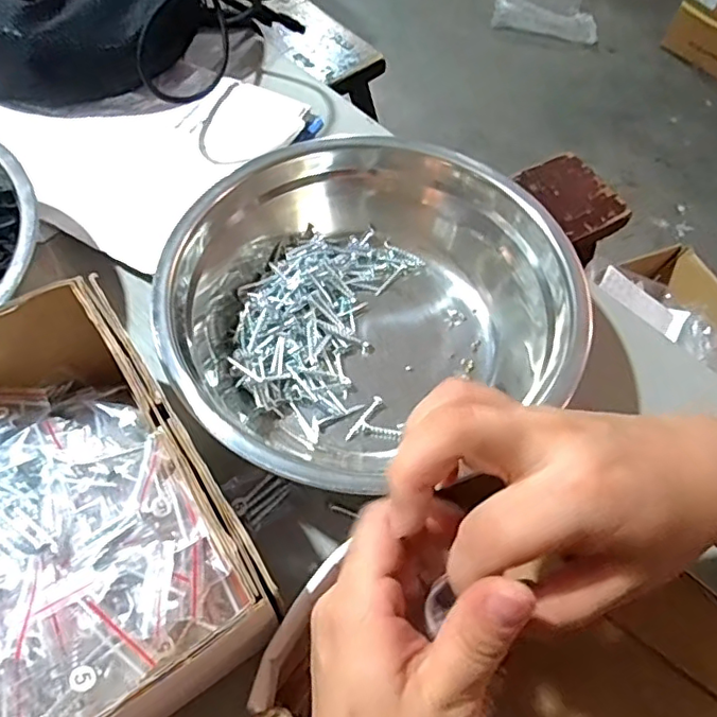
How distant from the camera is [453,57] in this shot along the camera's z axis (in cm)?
190.1

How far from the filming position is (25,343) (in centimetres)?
32.2

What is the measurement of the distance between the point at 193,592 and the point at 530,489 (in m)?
0.168

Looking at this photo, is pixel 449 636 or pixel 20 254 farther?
pixel 20 254

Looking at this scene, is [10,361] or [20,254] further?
[20,254]

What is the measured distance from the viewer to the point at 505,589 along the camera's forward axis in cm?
19.2

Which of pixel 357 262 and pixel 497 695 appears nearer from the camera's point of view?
pixel 497 695

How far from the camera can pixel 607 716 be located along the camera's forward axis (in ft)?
1.008

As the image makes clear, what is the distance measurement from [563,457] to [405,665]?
9.0 centimetres

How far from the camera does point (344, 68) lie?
3.434 ft

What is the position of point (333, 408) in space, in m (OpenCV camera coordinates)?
(-0.016, 0.032, 0.385)

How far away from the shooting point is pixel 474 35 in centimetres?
186.8

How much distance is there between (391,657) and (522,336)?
237 millimetres

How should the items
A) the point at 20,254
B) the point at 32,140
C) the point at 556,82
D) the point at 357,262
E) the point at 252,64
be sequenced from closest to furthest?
the point at 20,254 → the point at 357,262 → the point at 32,140 → the point at 252,64 → the point at 556,82

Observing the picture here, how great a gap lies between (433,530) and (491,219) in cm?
24.1

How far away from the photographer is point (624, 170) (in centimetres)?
167.0

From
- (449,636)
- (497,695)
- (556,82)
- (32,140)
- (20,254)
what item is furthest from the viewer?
(556,82)

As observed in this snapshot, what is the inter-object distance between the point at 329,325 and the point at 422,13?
1.871 metres

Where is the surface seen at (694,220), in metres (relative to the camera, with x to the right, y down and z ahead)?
(0.898, -0.371, 1.596)

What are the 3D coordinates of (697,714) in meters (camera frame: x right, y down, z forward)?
(0.171, 0.179, 0.307)

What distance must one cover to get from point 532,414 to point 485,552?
2.05 inches

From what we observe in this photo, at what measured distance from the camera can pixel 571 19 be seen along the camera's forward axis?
75.63 inches

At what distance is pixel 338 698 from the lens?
0.208m
